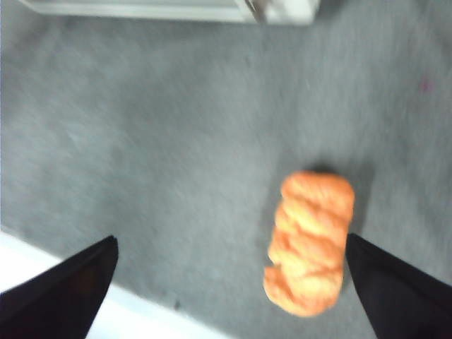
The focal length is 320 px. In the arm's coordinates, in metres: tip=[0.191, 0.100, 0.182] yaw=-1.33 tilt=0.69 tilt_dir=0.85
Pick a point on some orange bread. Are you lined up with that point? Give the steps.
Orange bread: pixel (310, 242)
Where the gripper would land, going straight down: (303, 237)
Error right in the picture ≈ 0.004 m
Error up in the picture ≈ -0.003 m
Picture right, in the arm's axes = (cos(yaw), sin(yaw)) = (cos(-1.33), sin(-1.33)) = (0.238, -0.971)
Picture up, in the arm's axes = (-sin(yaw), cos(yaw)) = (0.971, 0.238)
Move = error right * picture right + error up * picture up = 0.004 * (0.238, -0.971) + (-0.003) * (0.971, 0.238) = (-0.002, -0.005) m
New position = tip + move = (0.191, 0.100) + (-0.002, -0.005) = (0.189, 0.095) m
Distance to move = sqrt((-0.002)^2 + (-0.005)^2) = 0.005 m
Lined up (within 0.02 m)? 0.005 < 0.02, so yes
